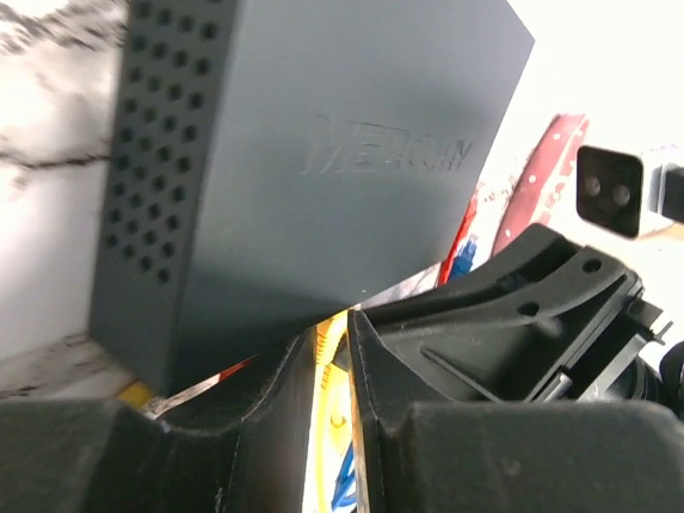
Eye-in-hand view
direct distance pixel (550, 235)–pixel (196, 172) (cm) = 18.9
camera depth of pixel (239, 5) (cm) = 6.5
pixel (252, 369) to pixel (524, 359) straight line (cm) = 14.3
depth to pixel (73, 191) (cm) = 8.2
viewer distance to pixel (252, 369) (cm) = 9.4
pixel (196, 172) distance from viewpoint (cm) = 7.4
